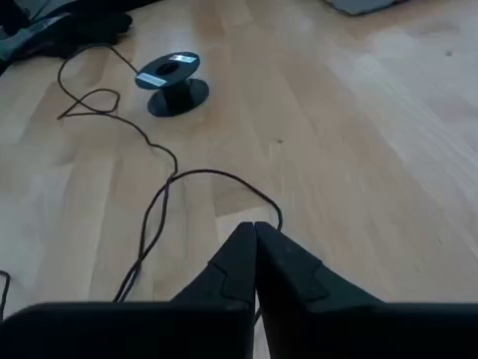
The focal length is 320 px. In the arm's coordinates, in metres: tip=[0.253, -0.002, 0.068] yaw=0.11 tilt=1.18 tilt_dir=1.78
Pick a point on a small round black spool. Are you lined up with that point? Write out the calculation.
Small round black spool: at (182, 93)
Going straight down, the gripper lands at: (281, 329)
Error right in the image ≈ -0.069 m
Error up in the image ≈ 0.232 m
Image right, in the arm's axes = (cos(yaw), sin(yaw)) = (cos(0.11), sin(0.11)) = (0.994, 0.110)
Image up, in the arm's axes = (-sin(yaw), cos(yaw)) = (-0.110, 0.994)
Move = error right · image right + error up · image up = -0.069 · (0.994, 0.110) + 0.232 · (-0.110, 0.994) = (-0.094, 0.223) m
Goal = tip + move = (0.253, -0.002) + (-0.094, 0.223) = (0.159, 0.221) m
Length of the move = √((-0.094)² + 0.223²) = 0.242 m
Lined up (within 0.02 m)? 0.242 ≥ 0.02, so no
